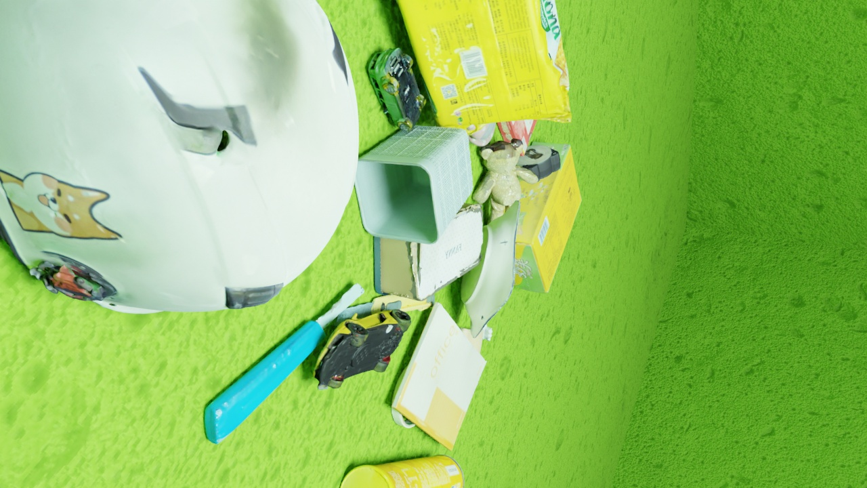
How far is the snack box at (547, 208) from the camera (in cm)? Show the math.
Edge pixels: (555, 143), (541, 292)
True size ≈ 25.4 cm
Size in pixels = sqrt((555 - 541)^2 + (292 - 143)^2) = 150 px
Focal length ≈ 620 px
Depth = focal length * true size / size in pixels = 620 * 25.4 / 150 = 105.0 cm
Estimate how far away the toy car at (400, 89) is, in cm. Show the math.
Edge pixels: (383, 51), (410, 130)
True size ≈ 8.7 cm
Size in pixels = sqrt((410 - 383)^2 + (130 - 51)^2) = 83 px
Depth = focal length * true size / size in pixels = 620 * 8.7 / 83 = 65.0 cm
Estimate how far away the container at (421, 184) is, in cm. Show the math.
Edge pixels: (355, 184), (473, 184)
True size ≈ 12.5 cm
Size in pixels = 473 - 355 = 118 px
Depth = focal length * true size / size in pixels = 620 * 12.5 / 118 = 65.7 cm
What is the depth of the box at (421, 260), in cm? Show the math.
Edge pixels: (373, 276), (483, 240)
True size ≈ 13.7 cm
Size in pixels = sqrt((483 - 373)^2 + (276 - 240)^2) = 116 px
Depth = focal length * true size / size in pixels = 620 * 13.7 / 116 = 73.2 cm
